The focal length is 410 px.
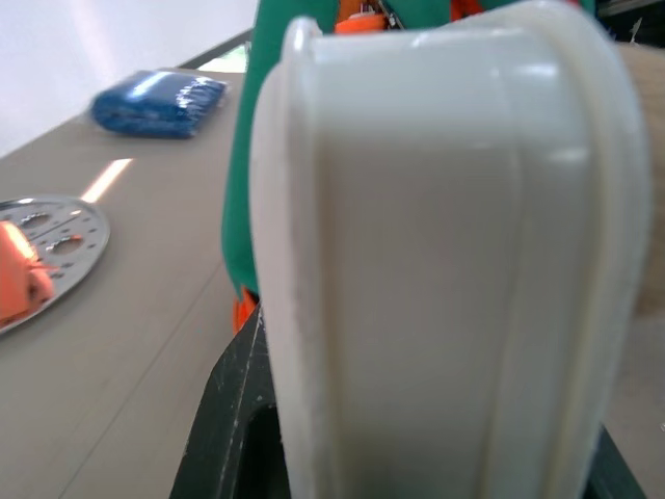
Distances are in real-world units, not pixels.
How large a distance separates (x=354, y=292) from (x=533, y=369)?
28 mm

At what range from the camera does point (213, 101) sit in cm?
64.2

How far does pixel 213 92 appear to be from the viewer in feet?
2.133

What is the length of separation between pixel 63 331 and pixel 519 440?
37.2 centimetres

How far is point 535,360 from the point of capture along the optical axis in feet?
0.192

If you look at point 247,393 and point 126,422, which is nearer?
point 247,393

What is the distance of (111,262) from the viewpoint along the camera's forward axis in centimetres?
39.5

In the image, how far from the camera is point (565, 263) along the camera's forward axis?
55mm

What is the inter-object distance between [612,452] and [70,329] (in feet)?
1.237

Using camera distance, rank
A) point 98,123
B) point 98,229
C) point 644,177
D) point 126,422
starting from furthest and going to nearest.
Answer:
point 98,123, point 98,229, point 126,422, point 644,177

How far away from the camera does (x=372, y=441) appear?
0.061m

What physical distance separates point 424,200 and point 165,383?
0.957 feet

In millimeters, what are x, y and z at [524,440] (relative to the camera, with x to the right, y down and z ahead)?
(29, 29, 61)

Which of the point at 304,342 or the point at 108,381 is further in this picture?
the point at 108,381

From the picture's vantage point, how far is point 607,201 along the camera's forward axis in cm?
5.4

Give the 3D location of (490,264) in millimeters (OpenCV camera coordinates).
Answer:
(21, 2, 55)

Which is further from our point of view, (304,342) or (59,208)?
(59,208)

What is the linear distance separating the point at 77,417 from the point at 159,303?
10.5cm

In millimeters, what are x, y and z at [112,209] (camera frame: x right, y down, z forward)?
(-251, -47, 466)

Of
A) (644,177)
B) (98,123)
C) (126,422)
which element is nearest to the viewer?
(644,177)

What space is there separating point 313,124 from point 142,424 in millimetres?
282

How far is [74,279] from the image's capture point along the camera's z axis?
37.5cm

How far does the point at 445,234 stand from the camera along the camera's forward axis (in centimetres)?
5.4
